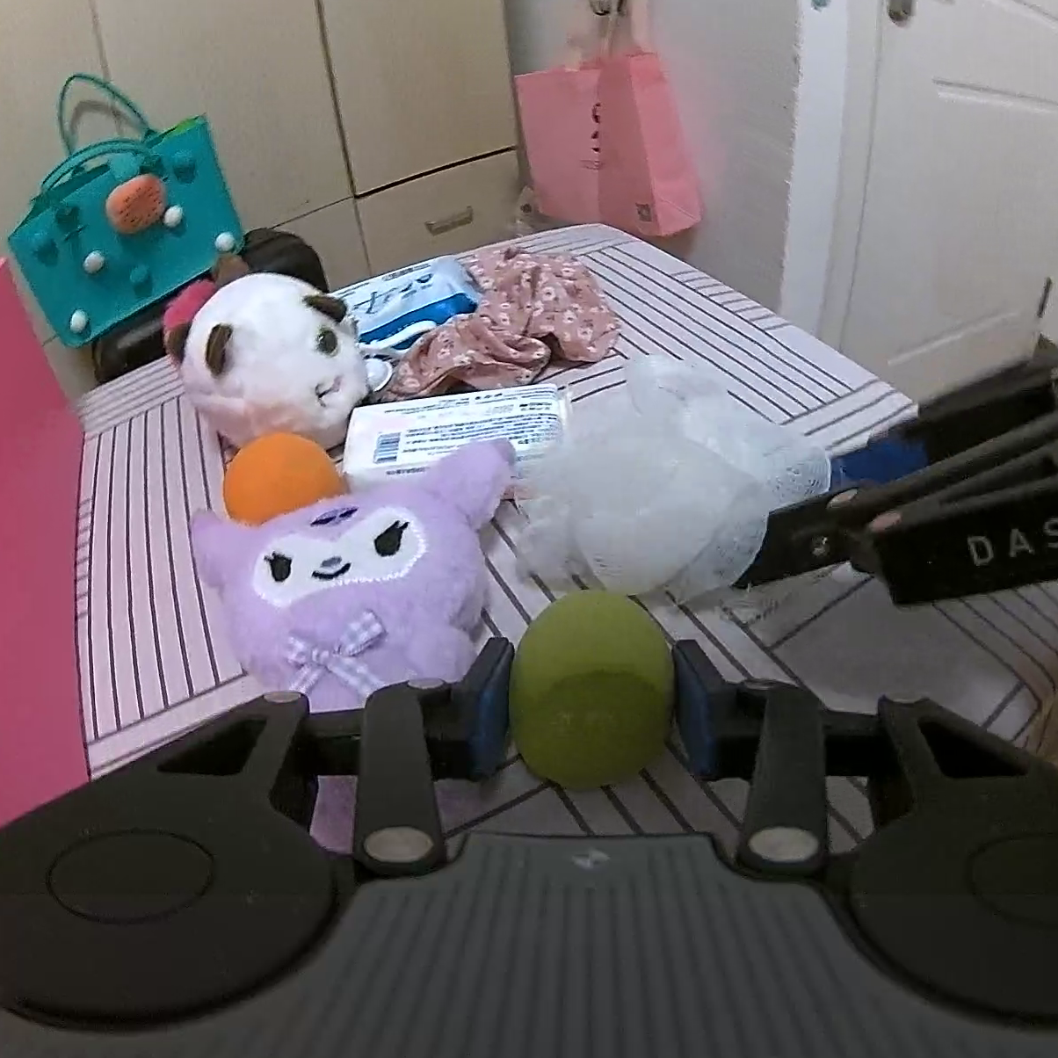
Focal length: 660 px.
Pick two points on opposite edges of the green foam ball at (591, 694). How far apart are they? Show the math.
True size ≈ 4.5 cm
Endpoints: (591, 591), (591, 788)
Apparent size = 788 − 591 = 197 px
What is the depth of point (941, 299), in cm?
101.1
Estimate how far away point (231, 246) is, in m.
0.739
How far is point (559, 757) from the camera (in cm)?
13.4
